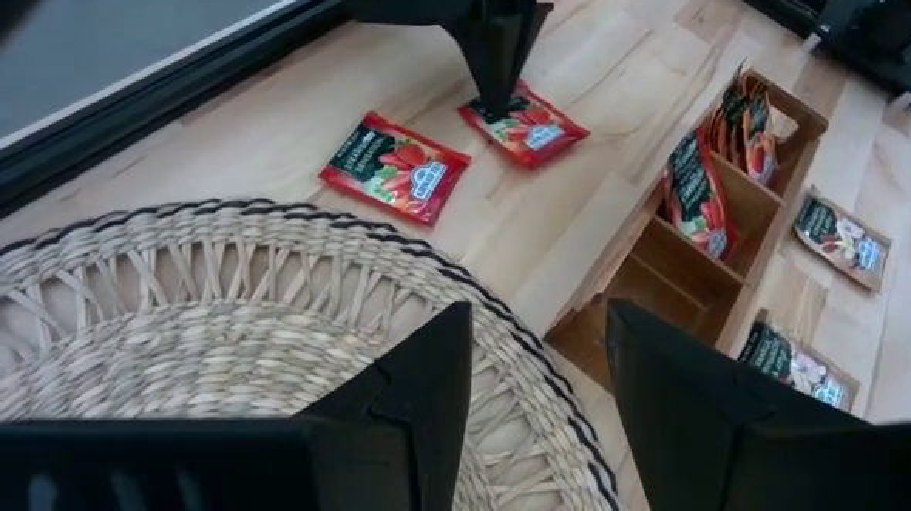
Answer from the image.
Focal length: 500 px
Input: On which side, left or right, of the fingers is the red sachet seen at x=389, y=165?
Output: It's left for the red sachet seen at x=389, y=165.
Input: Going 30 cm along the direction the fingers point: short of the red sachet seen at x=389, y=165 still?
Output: no
